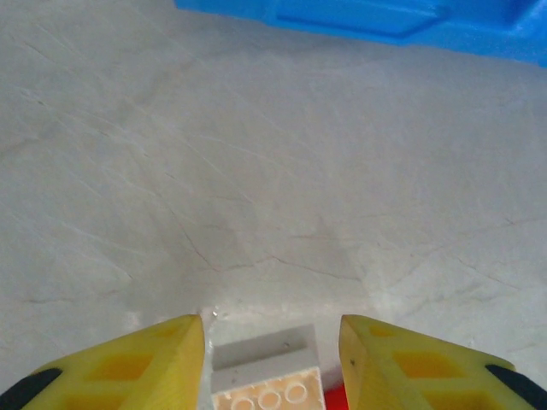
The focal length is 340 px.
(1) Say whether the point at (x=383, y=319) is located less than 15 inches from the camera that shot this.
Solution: Yes
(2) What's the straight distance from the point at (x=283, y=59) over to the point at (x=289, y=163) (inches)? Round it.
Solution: 2 inches
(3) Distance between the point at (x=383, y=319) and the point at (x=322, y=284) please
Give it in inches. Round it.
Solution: 2 inches
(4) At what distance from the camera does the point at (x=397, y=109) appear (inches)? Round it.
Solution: 8 inches
